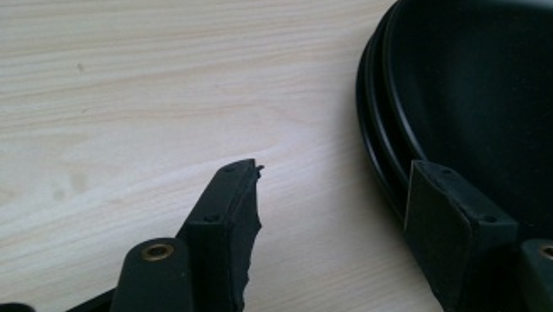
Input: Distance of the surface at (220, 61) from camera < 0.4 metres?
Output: yes
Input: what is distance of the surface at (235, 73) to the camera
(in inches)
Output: The surface at (235, 73) sits about 8.2 inches away.
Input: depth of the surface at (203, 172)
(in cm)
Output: Somewhere near 17.4 centimetres.
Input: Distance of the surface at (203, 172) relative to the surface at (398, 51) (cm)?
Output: It comes to 11.0 centimetres.
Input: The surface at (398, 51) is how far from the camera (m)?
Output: Around 0.174 metres.
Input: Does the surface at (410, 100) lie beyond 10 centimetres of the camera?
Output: yes
